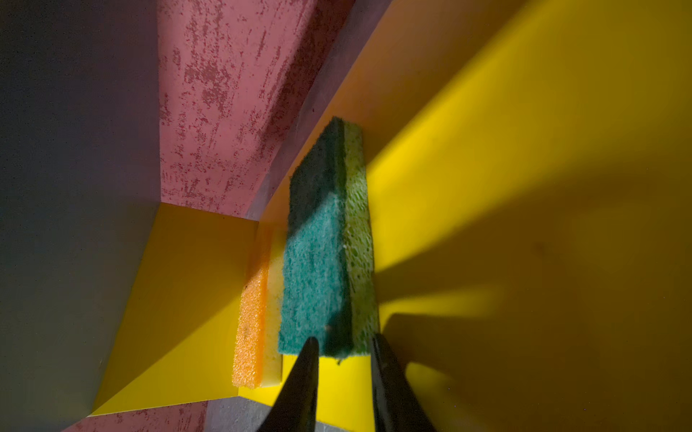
Depth-wise, which is further back, the dark green scouring sponge @ (318, 269) or the point at (440, 173)? The dark green scouring sponge @ (318, 269) is more distant.
Depth-wise, which is further back, the point at (174, 154) or the point at (421, 293)? The point at (174, 154) is more distant.
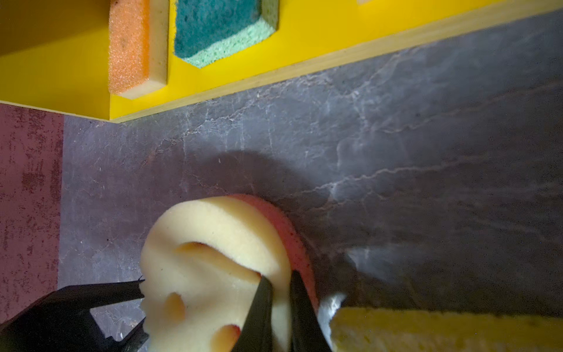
Depth-wise, which is further back, the orange sponge @ (129, 52) or the round smiley sponge @ (201, 283)? The orange sponge is more distant.
Depth-wise, which is further back, the point at (217, 304) or the point at (57, 198)? The point at (57, 198) is more distant.
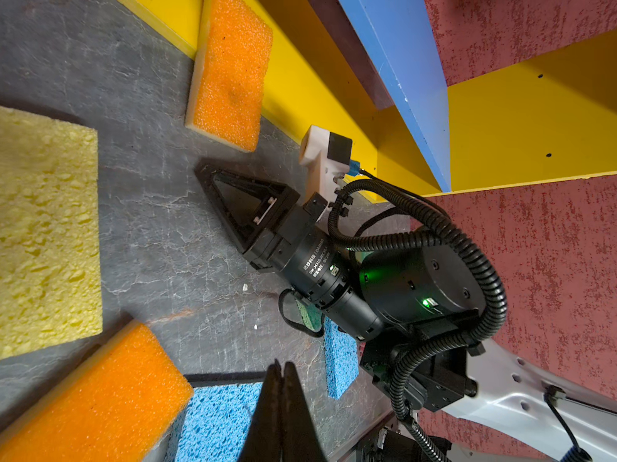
Depth-wise, which is further back, the yellow sponge @ (1, 232) or the point at (51, 376)? The point at (51, 376) is more distant.
Depth-wise, which is further back, the point at (326, 266) or the point at (525, 232)? The point at (525, 232) is more distant.
